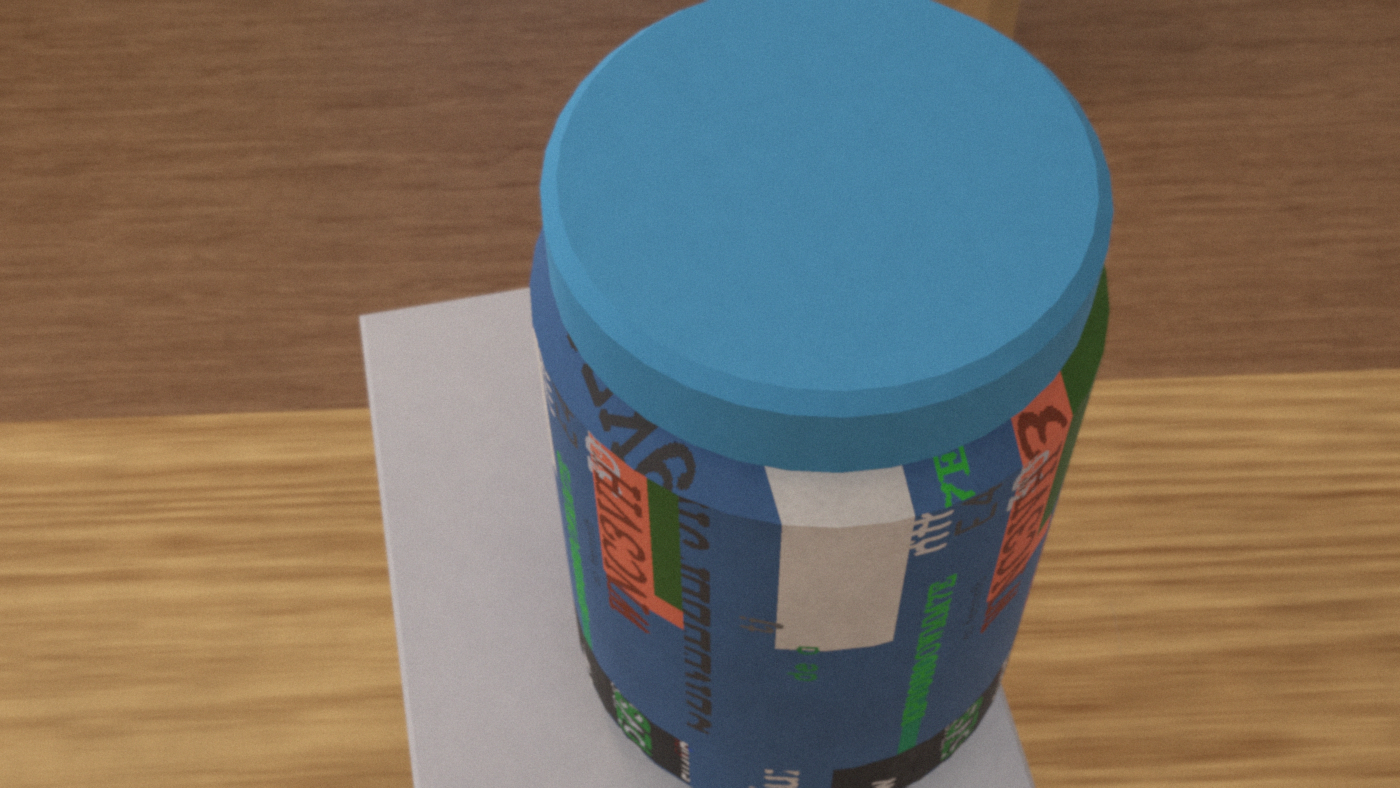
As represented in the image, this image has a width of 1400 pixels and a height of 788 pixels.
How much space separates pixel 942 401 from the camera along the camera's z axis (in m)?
0.183

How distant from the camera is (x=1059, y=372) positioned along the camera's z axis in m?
0.203

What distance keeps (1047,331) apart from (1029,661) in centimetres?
43.8

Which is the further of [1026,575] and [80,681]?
[80,681]

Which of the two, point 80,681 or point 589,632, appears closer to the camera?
point 589,632

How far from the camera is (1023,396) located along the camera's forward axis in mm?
193

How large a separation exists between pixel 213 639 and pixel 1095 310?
0.470 m

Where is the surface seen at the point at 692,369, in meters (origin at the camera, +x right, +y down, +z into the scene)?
(-0.001, -0.003, 0.184)

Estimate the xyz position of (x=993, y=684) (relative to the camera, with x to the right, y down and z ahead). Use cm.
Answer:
(4.5, 4.4, 26.6)

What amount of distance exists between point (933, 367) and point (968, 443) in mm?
17

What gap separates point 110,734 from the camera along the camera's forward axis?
1.952 ft

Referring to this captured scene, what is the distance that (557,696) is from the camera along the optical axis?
28.5cm

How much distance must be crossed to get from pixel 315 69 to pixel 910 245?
1.688 metres

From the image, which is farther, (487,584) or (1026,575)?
(487,584)

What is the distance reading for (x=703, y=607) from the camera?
21.8cm

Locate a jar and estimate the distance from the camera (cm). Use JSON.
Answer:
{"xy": [813, 376], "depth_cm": 18.3}

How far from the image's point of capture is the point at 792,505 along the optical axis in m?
0.195

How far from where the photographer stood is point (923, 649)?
228 mm
